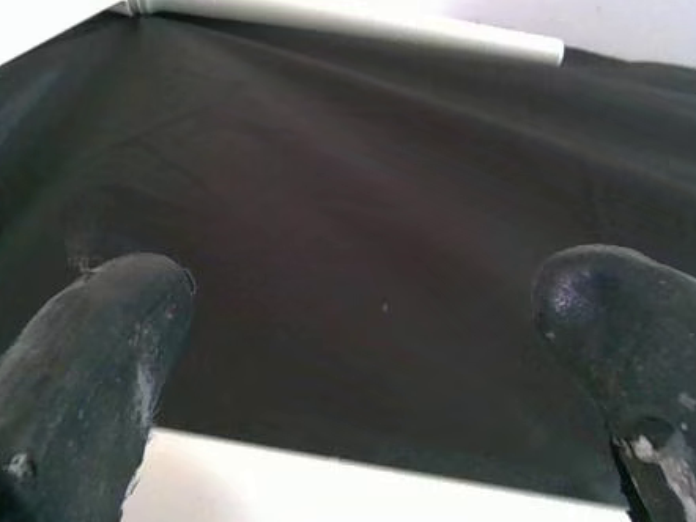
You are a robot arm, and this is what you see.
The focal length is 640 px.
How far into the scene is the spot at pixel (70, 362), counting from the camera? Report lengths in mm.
65 mm

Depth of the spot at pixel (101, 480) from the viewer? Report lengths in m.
0.069 m

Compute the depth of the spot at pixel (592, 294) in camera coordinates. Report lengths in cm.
8.9 cm

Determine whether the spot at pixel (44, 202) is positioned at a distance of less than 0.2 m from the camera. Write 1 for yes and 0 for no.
0

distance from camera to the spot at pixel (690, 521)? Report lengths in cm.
7.2 cm

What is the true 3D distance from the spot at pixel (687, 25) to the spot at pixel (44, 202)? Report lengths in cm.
66.9 cm

